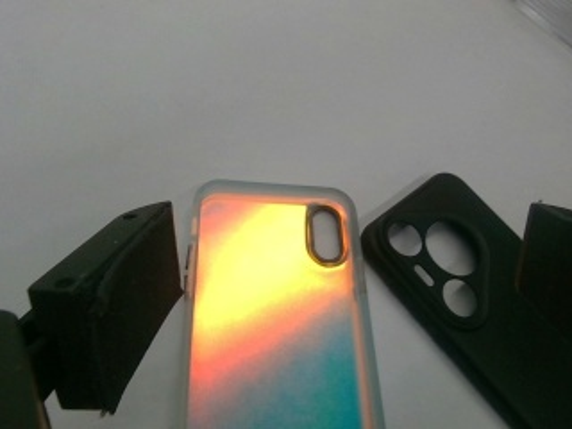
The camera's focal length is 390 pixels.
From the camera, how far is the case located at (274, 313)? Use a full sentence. Along the camera's viewing axis, the case located at (274, 313) is 6.3 inches out.
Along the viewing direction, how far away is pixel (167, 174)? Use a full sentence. In this image, the depth of pixel (167, 174) is roughly 7.2 inches.
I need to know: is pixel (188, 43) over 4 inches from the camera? Yes.
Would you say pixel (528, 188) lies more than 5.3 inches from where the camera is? Yes.
